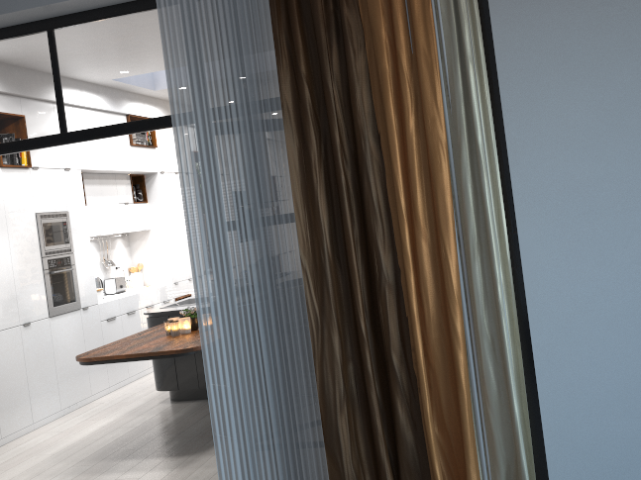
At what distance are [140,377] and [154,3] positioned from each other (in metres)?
6.68

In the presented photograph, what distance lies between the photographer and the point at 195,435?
6.89m

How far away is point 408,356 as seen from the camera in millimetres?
3536

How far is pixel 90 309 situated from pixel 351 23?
633 cm

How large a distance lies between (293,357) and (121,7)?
5.96 ft

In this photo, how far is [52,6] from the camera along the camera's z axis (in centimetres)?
396

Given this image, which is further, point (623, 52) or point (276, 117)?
point (276, 117)

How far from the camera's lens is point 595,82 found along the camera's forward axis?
11.1ft

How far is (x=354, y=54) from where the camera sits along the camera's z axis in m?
3.51

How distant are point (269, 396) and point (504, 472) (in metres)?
1.00

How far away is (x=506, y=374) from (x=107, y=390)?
6.64 m

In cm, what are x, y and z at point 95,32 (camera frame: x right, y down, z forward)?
(-106, -98, 411)

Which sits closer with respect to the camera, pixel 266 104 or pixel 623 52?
pixel 623 52

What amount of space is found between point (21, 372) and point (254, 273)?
15.8ft

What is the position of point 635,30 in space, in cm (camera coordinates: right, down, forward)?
(120, -80, 335)

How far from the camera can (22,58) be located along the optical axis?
4211mm

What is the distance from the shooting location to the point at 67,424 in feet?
26.1

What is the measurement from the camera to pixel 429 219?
3499mm

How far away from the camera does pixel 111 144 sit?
997 centimetres

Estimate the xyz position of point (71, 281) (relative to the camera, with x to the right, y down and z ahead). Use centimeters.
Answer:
(-240, 40, 843)

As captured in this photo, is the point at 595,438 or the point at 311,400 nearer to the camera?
the point at 595,438
